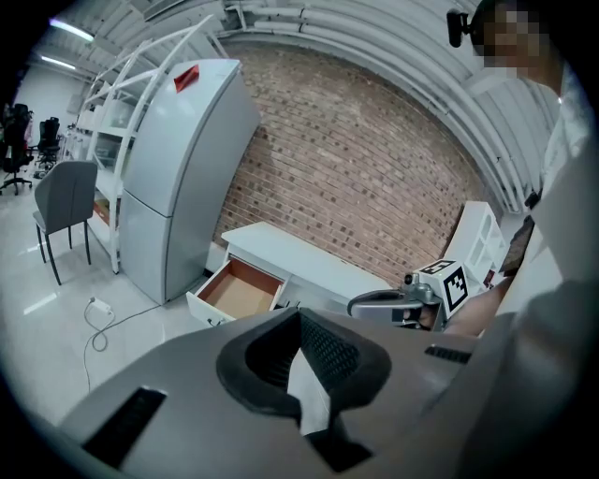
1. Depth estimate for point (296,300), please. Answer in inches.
49 inches.
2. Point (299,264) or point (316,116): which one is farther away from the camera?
Point (316,116).
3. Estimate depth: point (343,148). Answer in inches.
40 inches.
